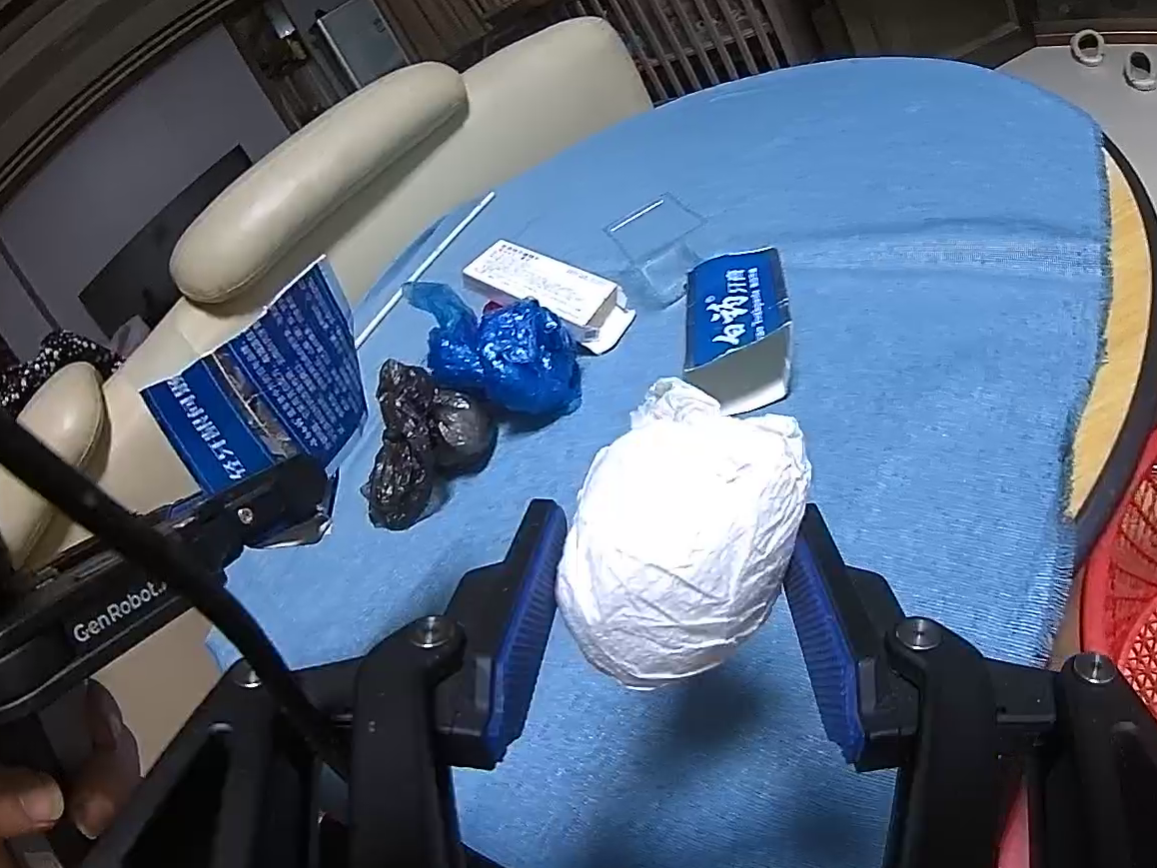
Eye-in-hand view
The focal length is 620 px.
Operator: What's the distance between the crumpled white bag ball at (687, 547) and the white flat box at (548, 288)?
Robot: 32.3 cm
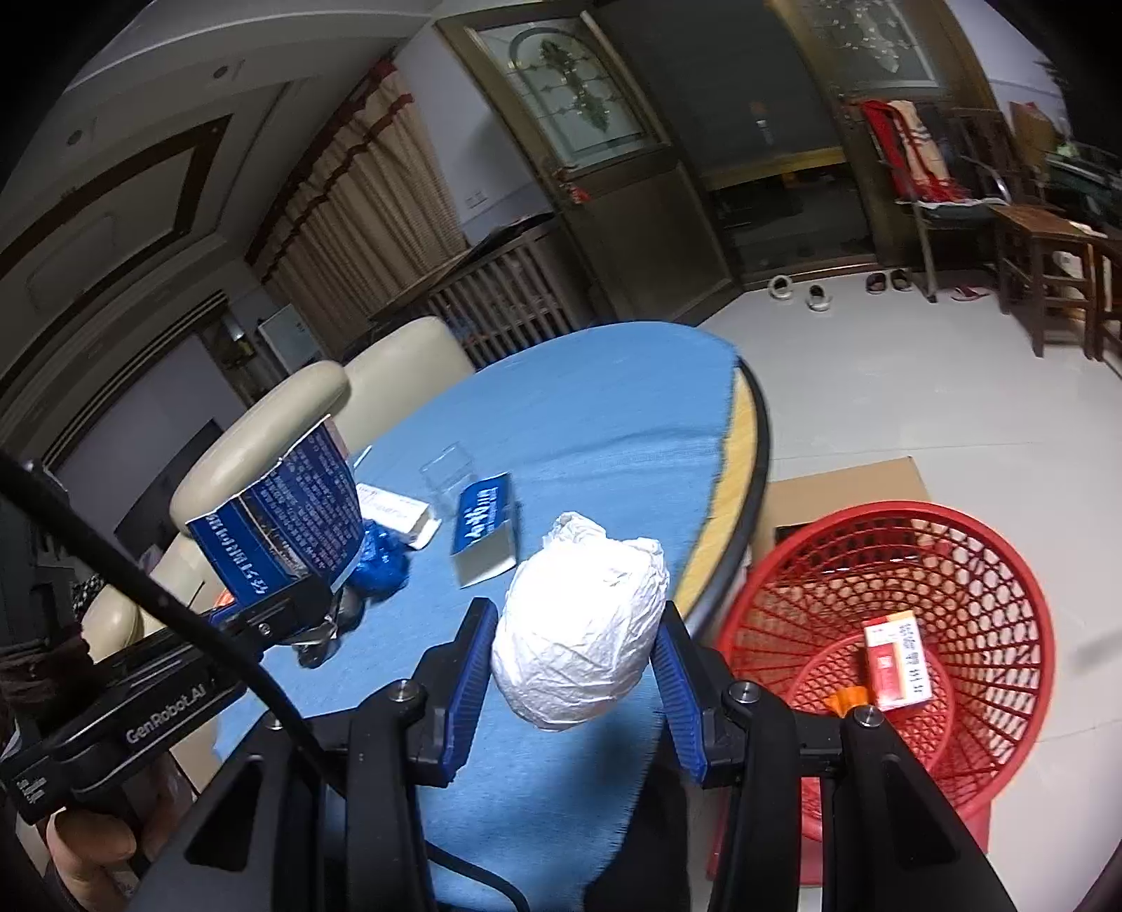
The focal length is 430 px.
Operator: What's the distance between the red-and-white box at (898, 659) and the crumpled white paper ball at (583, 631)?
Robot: 31.7 cm
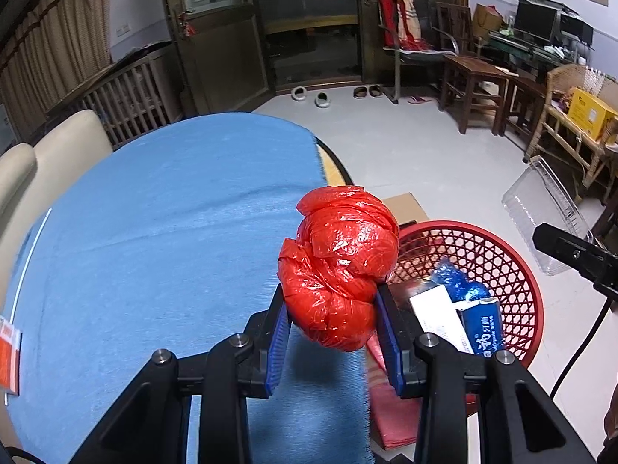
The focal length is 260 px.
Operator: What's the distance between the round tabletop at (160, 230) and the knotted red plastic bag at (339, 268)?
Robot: 33.1 cm
